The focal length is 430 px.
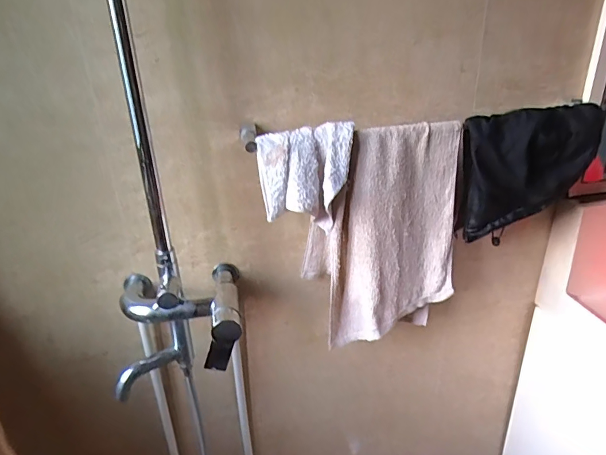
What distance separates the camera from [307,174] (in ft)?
2.01

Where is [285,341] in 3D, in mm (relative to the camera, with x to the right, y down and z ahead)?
(-34, 220, 838)

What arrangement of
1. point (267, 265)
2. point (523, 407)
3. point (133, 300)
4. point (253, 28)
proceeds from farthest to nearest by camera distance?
1. point (523, 407)
2. point (267, 265)
3. point (133, 300)
4. point (253, 28)

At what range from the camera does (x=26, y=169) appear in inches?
24.08

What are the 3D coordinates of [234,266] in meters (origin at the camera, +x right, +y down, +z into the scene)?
(-0.118, 0.067, 0.750)

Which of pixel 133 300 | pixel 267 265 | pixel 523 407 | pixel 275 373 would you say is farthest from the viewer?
pixel 523 407

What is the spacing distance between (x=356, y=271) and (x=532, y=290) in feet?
1.44

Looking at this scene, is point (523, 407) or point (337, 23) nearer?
point (337, 23)

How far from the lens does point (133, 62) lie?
51.7cm

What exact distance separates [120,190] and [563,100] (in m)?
0.74

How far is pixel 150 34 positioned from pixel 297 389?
711 mm

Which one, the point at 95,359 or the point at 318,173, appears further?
the point at 95,359

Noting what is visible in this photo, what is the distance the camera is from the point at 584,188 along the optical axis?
78.5cm

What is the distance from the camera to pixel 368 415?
3.229ft

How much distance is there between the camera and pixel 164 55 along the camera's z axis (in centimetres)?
57.5

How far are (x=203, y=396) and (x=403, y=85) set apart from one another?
668mm

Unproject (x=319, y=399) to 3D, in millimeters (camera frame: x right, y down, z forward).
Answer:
(35, 370, 934)

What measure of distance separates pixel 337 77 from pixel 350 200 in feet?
0.60

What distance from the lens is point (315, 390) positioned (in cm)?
92.0

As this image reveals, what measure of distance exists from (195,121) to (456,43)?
398 mm

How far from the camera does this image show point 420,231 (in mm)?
704

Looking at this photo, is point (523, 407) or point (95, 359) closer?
point (95, 359)

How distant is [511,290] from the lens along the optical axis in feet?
2.91
